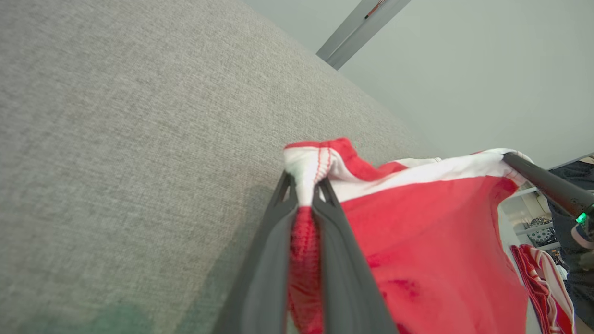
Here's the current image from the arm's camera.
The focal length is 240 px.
Input: Quick sanity check: pixel x=186, y=125 more than 30 centimeters out from the camera? Reply YES or NO.
Output: NO.
Input: Need depth of pixel x=265, y=167 from the camera. Use cm.
Output: 13.5
Input: distance camera pixel x=540, y=265
Use cm.
Output: 35.3
Input: Which has the larger depth value, pixel x=107, y=39 or pixel x=540, y=12?
Output: pixel x=540, y=12
Input: In the actual world, pixel x=540, y=265 is how far from pixel x=107, y=39? Use cm.
Output: 58.1
Input: How far from the camera would you say pixel x=333, y=25 is? Use cm.
Output: 51.5
Input: What's the 3D distance pixel x=333, y=25 to pixel x=265, y=167? Use cm.
Output: 50.8
